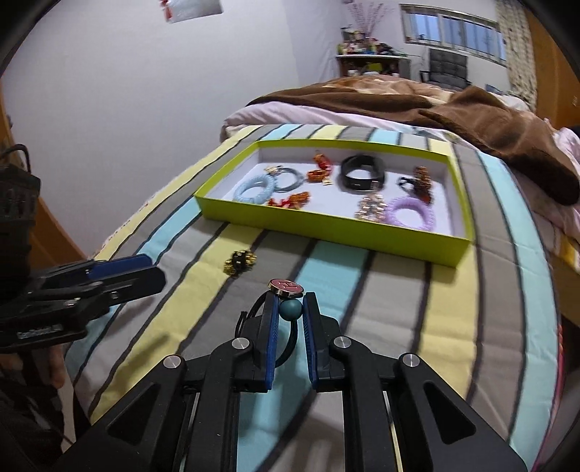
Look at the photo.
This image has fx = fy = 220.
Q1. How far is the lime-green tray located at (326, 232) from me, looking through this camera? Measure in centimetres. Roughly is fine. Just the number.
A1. 19

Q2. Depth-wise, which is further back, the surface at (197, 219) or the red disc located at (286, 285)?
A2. surface at (197, 219)

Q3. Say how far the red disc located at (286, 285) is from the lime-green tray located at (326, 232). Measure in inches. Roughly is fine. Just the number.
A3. 3

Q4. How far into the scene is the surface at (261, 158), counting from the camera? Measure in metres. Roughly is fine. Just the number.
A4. 0.33

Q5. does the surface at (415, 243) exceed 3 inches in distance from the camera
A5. Yes.

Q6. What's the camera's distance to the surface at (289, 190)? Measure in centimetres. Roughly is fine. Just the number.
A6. 26

